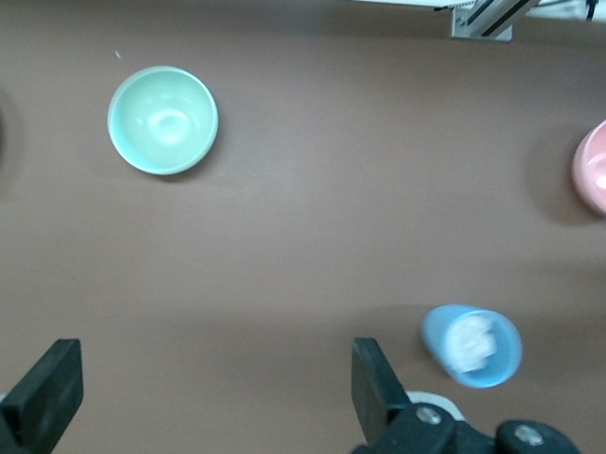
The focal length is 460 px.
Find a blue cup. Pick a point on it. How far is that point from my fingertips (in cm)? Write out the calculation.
Where the fingertips would meet: at (218, 348), depth ≈ 16.4 cm
Blue cup: at (482, 362), depth ≈ 51.9 cm
Forward = object depth - fingertip depth = 51.9 - 16.4 = 35.5 cm
Right of the fingertips ≈ 27.8 cm
Down from the fingertips ≈ 15.2 cm
Straight-line distance = √(forward² + right² + down²) = √(35.5² + 27.8² + 15.2²) = 47.6 cm
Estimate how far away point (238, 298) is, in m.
0.596
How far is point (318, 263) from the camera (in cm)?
59.8
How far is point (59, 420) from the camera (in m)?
0.134
